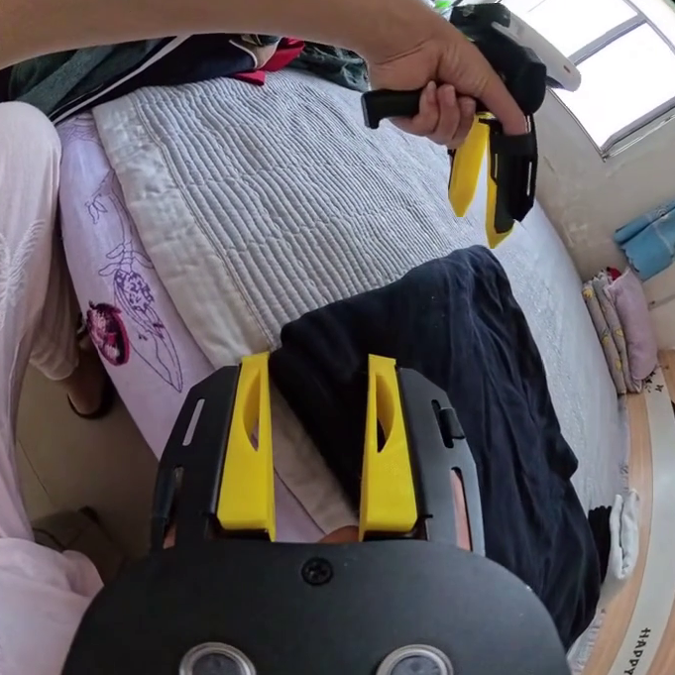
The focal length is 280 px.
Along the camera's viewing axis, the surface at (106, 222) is 17.7 cm out.
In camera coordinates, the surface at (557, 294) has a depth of 88.3 cm.
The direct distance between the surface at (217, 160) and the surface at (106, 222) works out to 13.2 cm.
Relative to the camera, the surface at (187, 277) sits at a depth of 19.4 cm.
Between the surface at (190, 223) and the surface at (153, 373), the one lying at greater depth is the surface at (190, 223).
